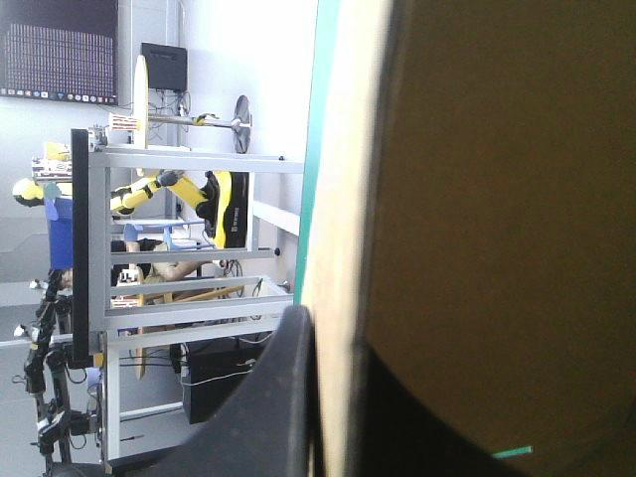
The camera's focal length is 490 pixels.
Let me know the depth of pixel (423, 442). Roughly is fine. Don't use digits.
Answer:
seven centimetres
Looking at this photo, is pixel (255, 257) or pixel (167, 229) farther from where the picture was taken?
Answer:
pixel (167, 229)
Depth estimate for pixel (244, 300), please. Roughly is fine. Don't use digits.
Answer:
two hundred twenty-five centimetres
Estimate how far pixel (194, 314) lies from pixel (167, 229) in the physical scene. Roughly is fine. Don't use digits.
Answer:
two hundred sixty-three centimetres
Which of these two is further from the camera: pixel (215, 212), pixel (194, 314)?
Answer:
pixel (215, 212)
